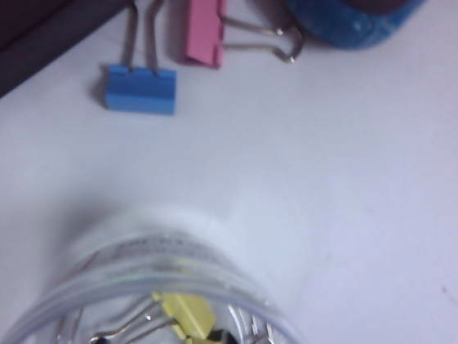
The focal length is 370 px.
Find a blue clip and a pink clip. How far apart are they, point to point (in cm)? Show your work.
Blue clip: pixel (141, 89), depth ≈ 13.8 cm
Pink clip: pixel (206, 33), depth ≈ 14.0 cm
Difference across the image ≈ 3.2 cm
Depth difference = 14.0 - 13.8 = 0.2 cm
Total distance = √(difference across the image² + depth difference²) = √(3.2² + 0.2²) = 3.2 cm
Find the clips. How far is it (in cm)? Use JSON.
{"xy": [190, 314], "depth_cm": 14.6}
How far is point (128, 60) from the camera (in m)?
0.142
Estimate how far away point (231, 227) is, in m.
0.152
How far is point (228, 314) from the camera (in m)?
0.152
